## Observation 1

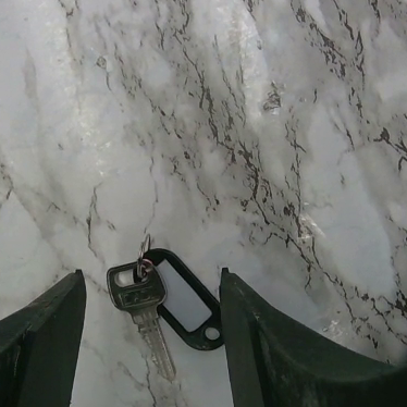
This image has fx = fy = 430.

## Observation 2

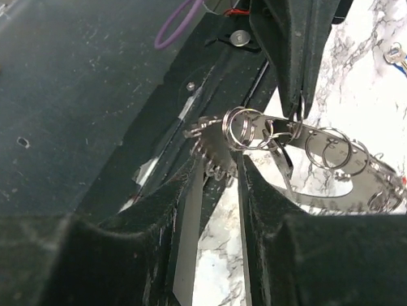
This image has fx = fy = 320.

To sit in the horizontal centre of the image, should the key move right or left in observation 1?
right

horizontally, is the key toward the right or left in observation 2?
right

